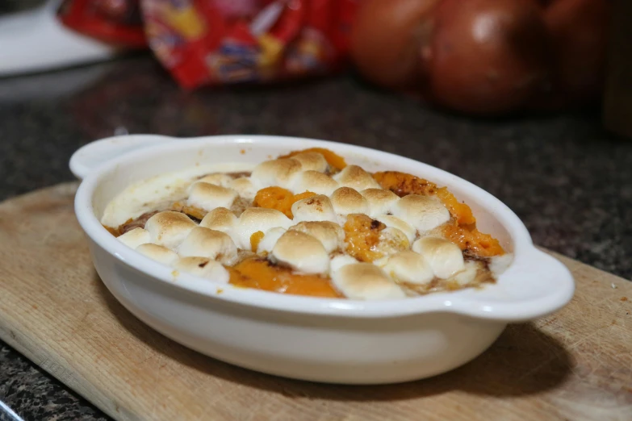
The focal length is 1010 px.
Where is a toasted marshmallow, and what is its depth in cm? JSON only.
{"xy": [366, 282], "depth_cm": 35.6}
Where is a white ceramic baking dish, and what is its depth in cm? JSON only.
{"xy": [296, 317], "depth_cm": 34.1}
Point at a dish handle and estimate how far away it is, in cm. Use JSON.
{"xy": [110, 151], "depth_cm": 46.5}
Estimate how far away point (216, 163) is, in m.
0.479
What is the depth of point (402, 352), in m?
0.346
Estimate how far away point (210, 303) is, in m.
0.350
